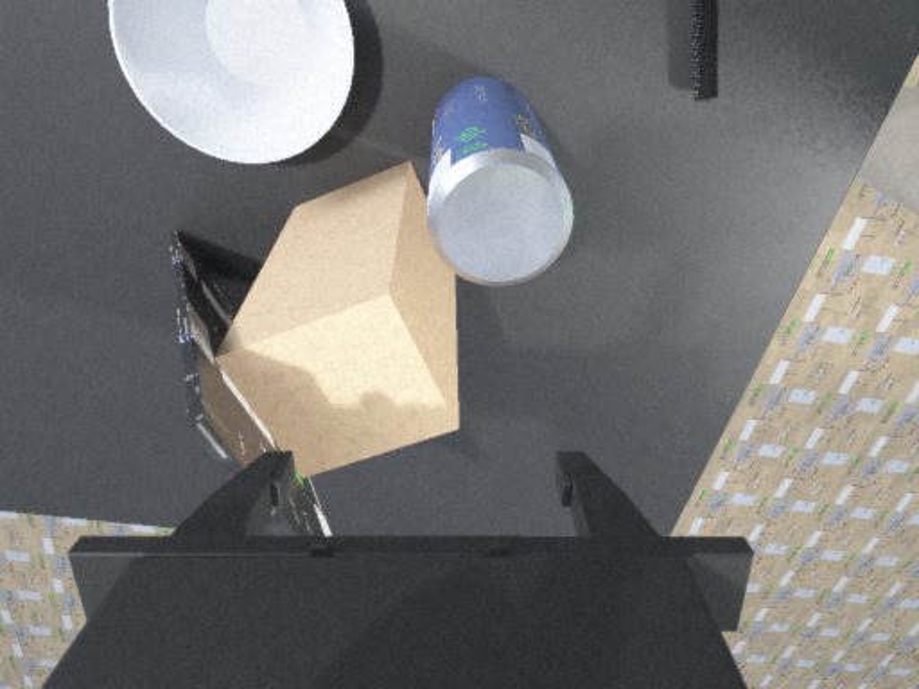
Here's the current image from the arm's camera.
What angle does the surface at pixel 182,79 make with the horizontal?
57°
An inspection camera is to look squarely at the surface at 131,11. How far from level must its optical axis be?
27°
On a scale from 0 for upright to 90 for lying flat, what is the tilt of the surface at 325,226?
0°
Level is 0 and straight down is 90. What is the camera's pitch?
57°
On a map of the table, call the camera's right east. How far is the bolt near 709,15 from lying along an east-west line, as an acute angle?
78°
